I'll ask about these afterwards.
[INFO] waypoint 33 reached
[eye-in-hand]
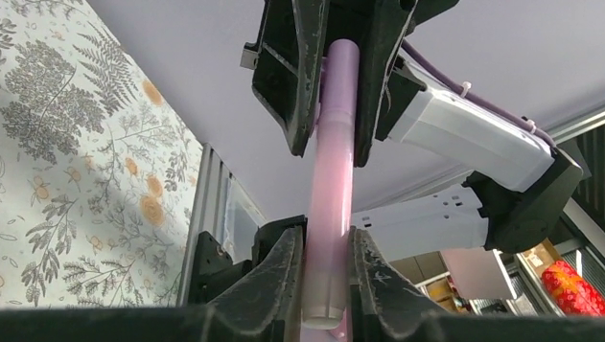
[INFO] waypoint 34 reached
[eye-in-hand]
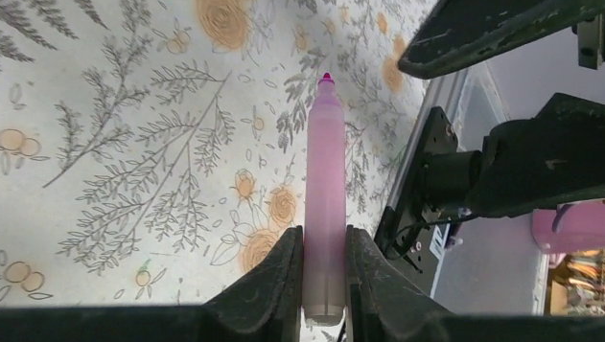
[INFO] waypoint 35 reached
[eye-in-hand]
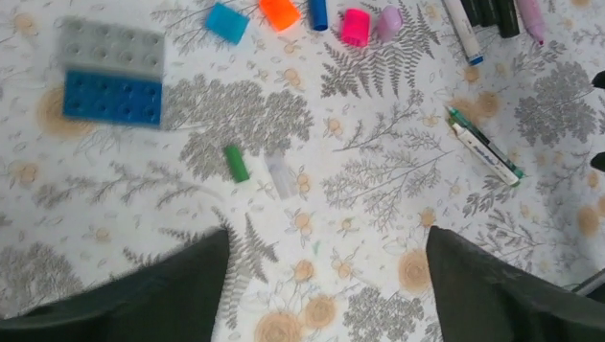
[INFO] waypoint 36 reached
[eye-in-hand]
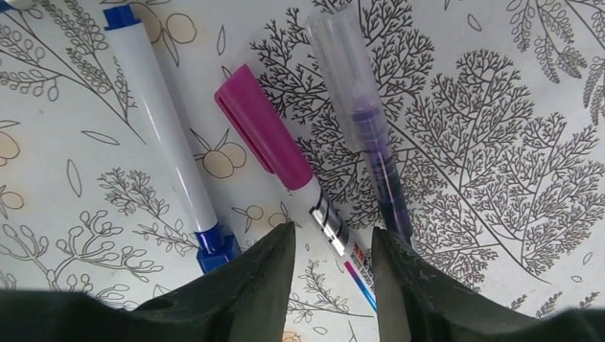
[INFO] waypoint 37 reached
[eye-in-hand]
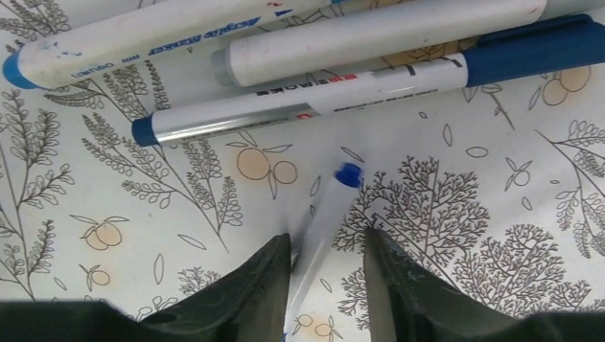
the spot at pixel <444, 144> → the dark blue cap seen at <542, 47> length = 4.0 centimetres
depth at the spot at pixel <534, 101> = 12.7 centimetres
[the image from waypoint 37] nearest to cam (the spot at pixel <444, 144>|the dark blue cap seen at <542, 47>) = the dark blue cap seen at <542, 47>
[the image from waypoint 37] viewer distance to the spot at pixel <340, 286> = 15.8 centimetres
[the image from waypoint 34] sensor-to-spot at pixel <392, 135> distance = 44.0 centimetres
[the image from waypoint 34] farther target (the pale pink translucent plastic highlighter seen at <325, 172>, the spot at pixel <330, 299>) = the pale pink translucent plastic highlighter seen at <325, 172>
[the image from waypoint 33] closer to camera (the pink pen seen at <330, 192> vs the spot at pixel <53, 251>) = the pink pen seen at <330, 192>
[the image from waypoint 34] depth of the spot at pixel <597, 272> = 319.9 centimetres
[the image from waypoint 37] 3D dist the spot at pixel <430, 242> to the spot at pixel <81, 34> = 12.8 centimetres
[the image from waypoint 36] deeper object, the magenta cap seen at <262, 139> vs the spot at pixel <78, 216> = the spot at pixel <78, 216>
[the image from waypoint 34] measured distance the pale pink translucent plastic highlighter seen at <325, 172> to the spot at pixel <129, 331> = 11.3 centimetres
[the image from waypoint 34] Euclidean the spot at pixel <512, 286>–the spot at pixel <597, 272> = 335.6 centimetres
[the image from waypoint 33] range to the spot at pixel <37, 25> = 45.4 centimetres
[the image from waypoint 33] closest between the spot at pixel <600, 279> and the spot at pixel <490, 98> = the spot at pixel <490, 98>
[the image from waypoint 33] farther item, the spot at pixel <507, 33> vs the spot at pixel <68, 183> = the spot at pixel <507, 33>
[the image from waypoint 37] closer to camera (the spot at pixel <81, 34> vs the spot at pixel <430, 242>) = the spot at pixel <81, 34>
